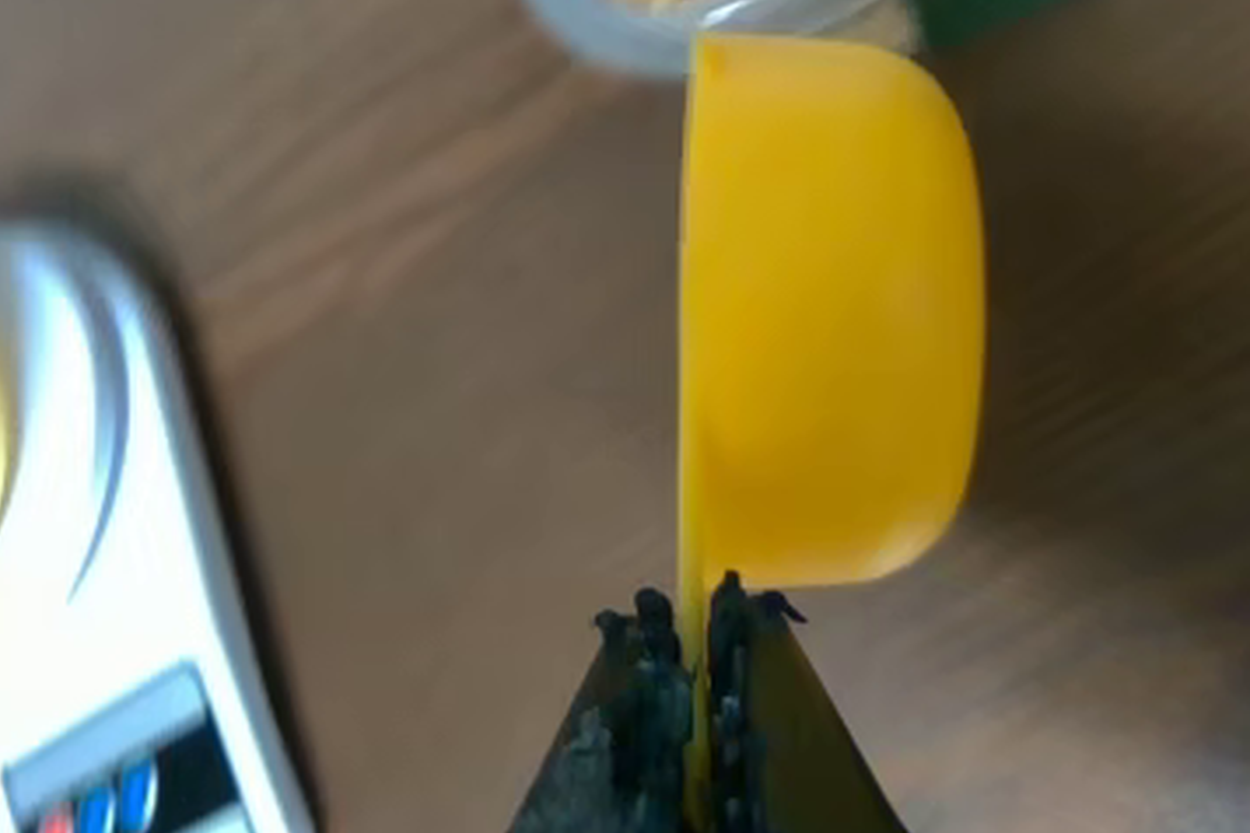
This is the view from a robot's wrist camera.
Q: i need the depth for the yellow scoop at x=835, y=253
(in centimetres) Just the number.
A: 10.5
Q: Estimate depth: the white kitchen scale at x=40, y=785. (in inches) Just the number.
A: 11.1
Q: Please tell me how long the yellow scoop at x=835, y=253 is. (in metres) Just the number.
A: 0.056
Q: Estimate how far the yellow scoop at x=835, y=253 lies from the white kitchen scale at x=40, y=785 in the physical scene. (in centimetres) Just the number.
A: 27.8
